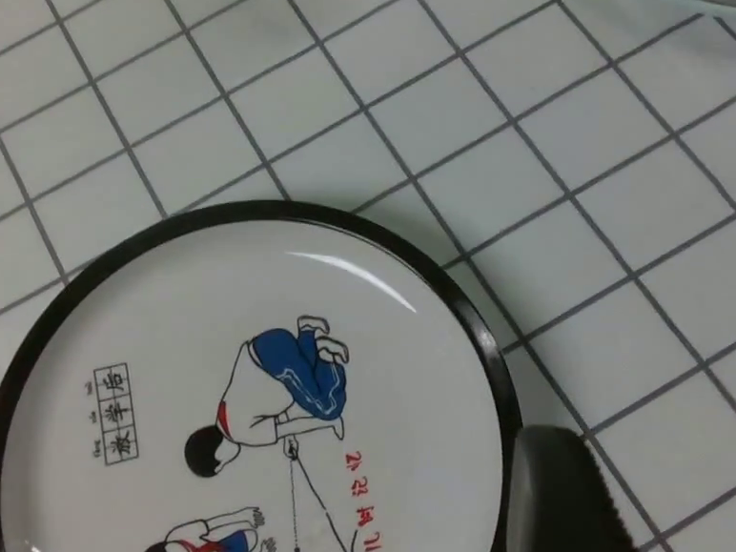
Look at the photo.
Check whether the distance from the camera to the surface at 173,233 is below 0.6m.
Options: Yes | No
Yes
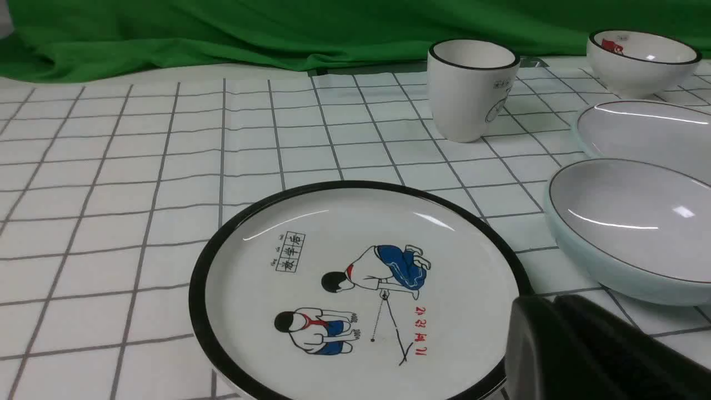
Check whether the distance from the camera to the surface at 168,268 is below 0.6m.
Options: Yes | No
Yes
